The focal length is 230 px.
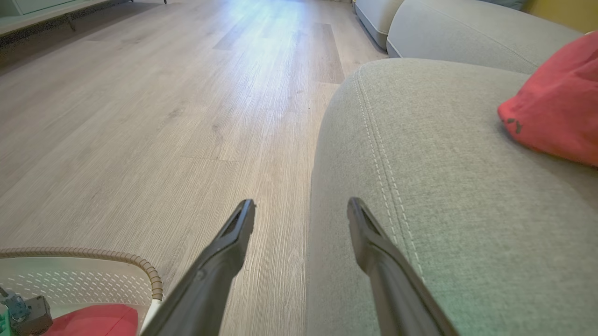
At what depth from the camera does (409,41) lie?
1037 mm

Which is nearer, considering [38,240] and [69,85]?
[38,240]

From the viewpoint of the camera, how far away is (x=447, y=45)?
758 millimetres

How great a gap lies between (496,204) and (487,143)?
0.060 metres

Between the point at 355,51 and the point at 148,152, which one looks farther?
the point at 355,51

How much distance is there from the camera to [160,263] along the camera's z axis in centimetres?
43.7

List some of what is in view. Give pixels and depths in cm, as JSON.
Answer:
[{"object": "red garment", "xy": [556, 107], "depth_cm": 13.2}]

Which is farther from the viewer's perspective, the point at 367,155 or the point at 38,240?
the point at 38,240

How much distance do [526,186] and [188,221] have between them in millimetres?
542

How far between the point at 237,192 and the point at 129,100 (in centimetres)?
62.2

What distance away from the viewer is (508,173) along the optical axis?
14.7cm

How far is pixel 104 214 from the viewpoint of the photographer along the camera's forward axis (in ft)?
1.646

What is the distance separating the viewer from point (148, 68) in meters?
1.046

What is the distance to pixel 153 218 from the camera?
506 millimetres

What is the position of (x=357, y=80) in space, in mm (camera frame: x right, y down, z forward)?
(76, -113, 296)

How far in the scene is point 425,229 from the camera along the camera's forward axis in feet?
0.428

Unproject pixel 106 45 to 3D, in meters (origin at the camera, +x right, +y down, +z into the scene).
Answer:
(-1.054, -0.682, 1.236)

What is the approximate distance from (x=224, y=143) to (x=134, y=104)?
0.410 metres
